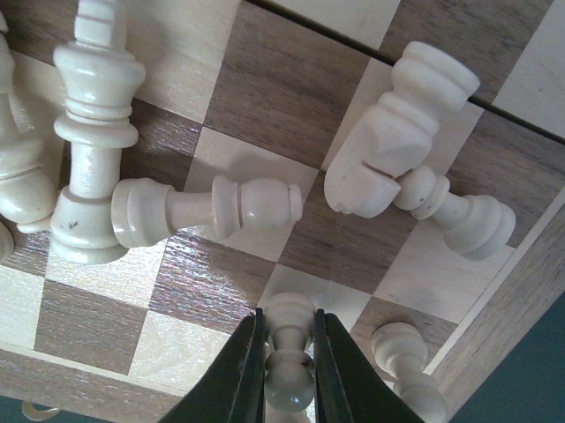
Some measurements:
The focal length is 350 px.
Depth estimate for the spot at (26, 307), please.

10.4 centimetres

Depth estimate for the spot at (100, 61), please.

6.3 centimetres

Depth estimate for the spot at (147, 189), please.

7.7 centimetres

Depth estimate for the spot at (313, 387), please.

8.2 centimetres

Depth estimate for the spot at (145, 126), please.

8.2 centimetres

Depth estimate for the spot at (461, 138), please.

8.4 centimetres

